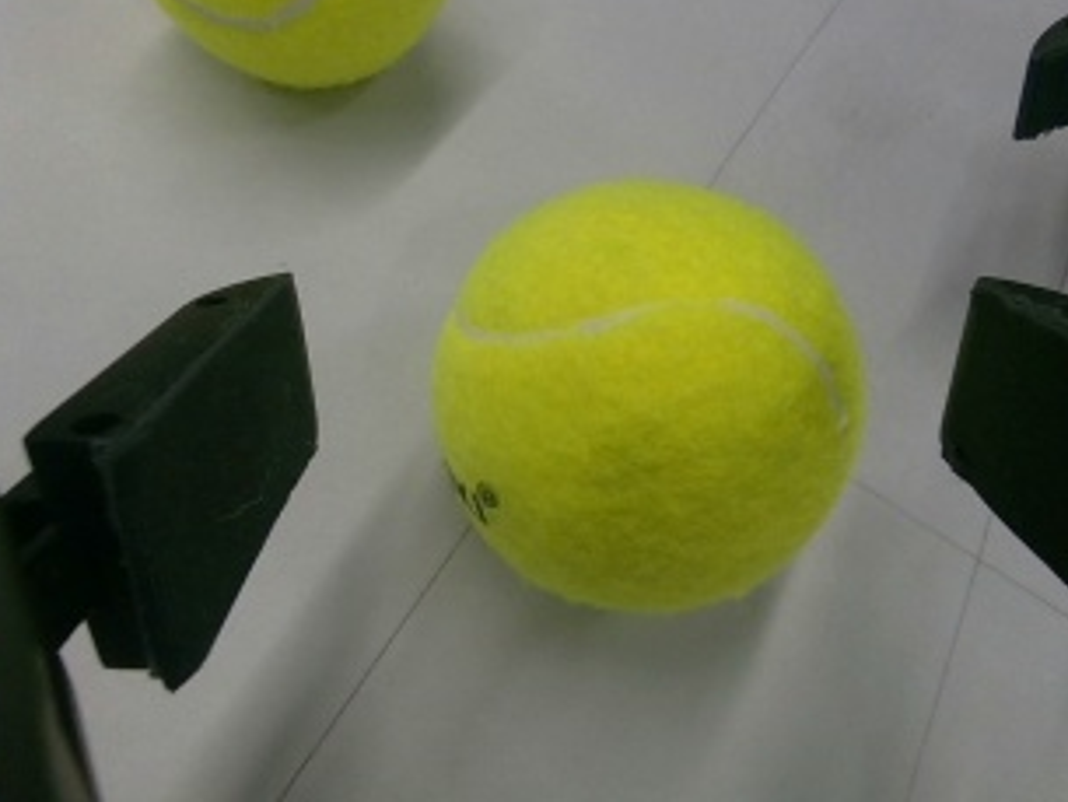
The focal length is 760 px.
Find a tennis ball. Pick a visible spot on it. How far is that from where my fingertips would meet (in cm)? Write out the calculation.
Where the fingertips would meet: at (614, 349), depth ≈ 10.8 cm
Tennis ball: at (649, 383), depth ≈ 9.1 cm
Forward = object depth - fingertip depth = 9.1 - 10.8 = -1.7 cm
Right of the fingertips ≈ 0.3 cm
Down from the fingertips ≈ 0.5 cm
Straight-line distance = sqrt(forward^2 + right^2 + down^2) = sqrt((-1.7)^2 + 0.3^2 + 0.5^2) = 1.8 cm
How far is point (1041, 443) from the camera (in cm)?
8.2
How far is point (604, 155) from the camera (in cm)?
19.0
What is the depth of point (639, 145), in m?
0.194
